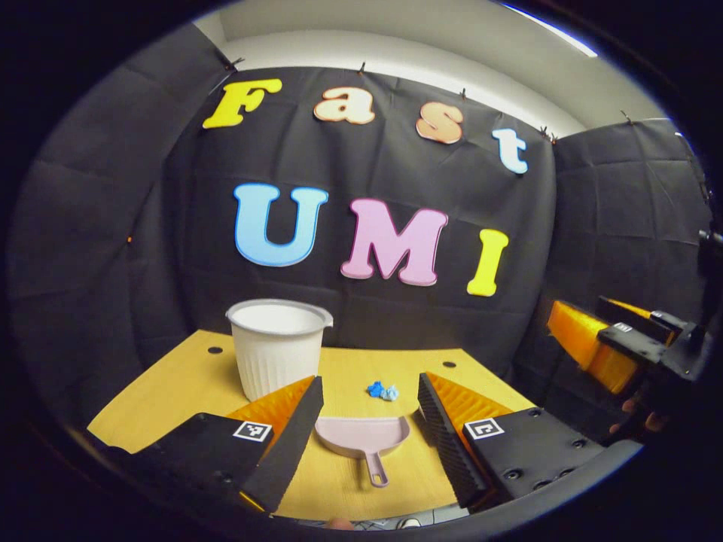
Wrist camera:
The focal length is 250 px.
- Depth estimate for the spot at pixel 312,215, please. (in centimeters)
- 55 cm.
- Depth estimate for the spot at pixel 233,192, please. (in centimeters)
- 53 cm.
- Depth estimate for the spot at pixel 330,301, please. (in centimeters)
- 60 cm.
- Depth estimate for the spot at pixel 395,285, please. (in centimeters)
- 61 cm.
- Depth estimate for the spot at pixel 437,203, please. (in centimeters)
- 59 cm.
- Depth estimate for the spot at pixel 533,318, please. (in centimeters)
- 65 cm.
